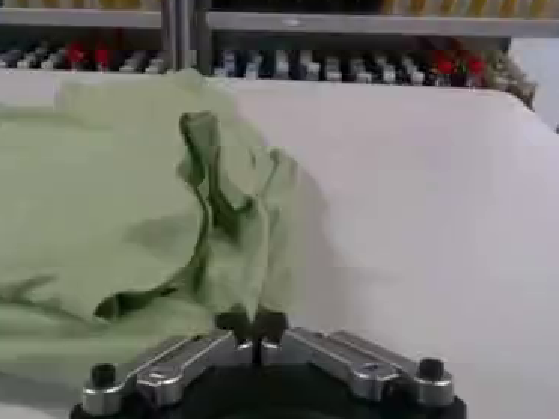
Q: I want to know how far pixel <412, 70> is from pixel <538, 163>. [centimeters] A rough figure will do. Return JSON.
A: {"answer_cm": 100}
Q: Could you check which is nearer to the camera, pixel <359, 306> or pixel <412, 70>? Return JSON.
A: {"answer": "pixel <359, 306>"}
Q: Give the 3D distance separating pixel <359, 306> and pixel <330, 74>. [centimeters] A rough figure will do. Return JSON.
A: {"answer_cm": 113}
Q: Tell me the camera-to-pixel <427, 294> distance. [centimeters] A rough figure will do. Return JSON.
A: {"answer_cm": 30}
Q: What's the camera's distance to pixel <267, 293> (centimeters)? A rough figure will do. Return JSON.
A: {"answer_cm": 27}
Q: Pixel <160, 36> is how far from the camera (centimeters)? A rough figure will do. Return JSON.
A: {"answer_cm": 145}
